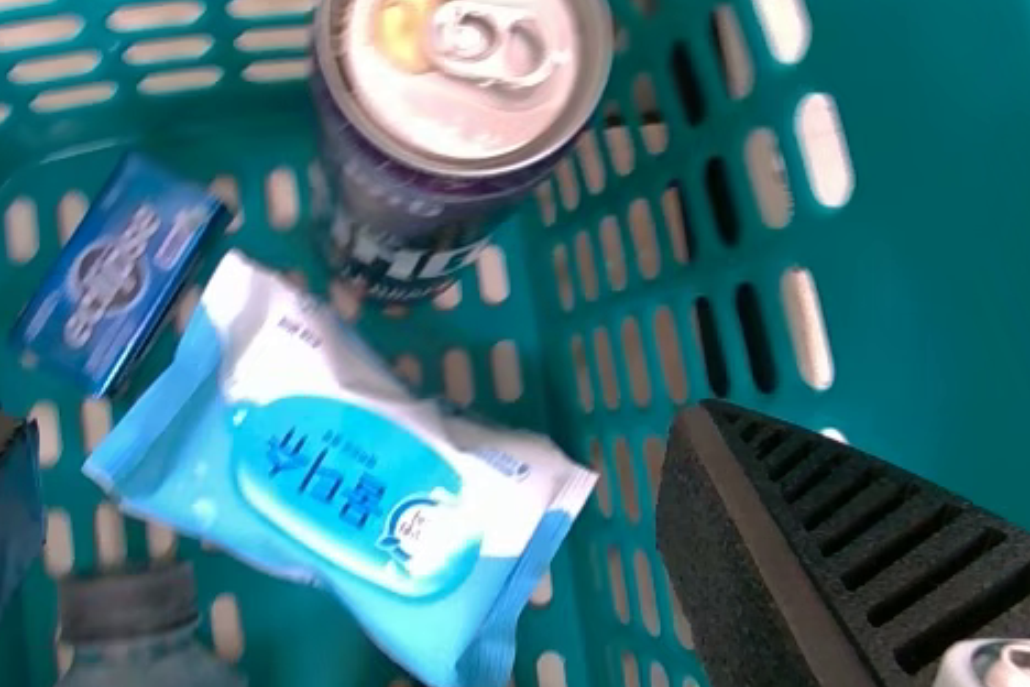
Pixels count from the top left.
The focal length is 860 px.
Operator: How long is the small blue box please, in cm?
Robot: 7.6
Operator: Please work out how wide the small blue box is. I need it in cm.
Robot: 3.9
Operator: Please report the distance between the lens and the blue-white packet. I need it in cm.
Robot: 24.4
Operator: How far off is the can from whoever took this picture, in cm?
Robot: 16.1
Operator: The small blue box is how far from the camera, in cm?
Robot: 27.6
